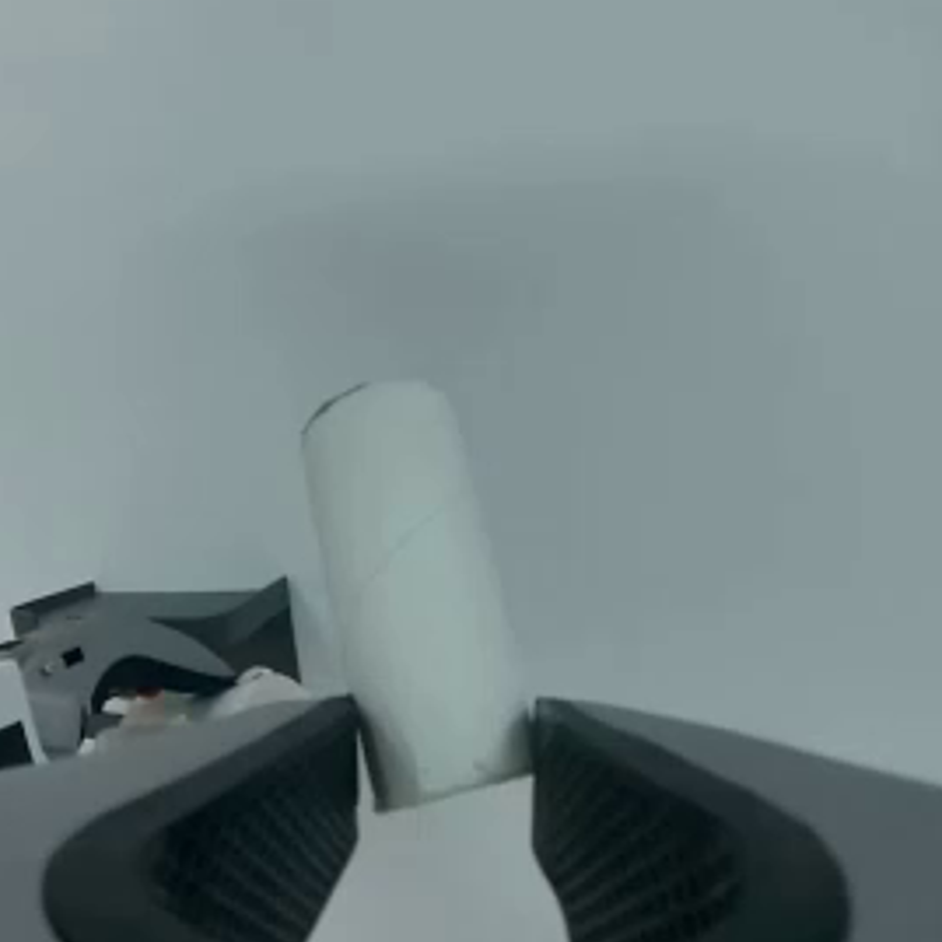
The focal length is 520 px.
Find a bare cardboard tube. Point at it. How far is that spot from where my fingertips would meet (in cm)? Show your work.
Where the fingertips would meet: pixel (410, 686), depth: about 10.7 cm
Bare cardboard tube: pixel (404, 572), depth: about 11.3 cm
Forward = object depth - fingertip depth = 11.3 - 10.7 = 0.6 cm
Right of the fingertips: about -0.1 cm
Down from the fingertips: about -2.4 cm
Straight-line distance = sqrt(forward^2 + right^2 + down^2) = sqrt(0.6^2 + (-0.1)^2 + (-2.4)^2) = 2.5 cm
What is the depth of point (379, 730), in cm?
10.6
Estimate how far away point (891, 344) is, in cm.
31.0
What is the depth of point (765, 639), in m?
0.315
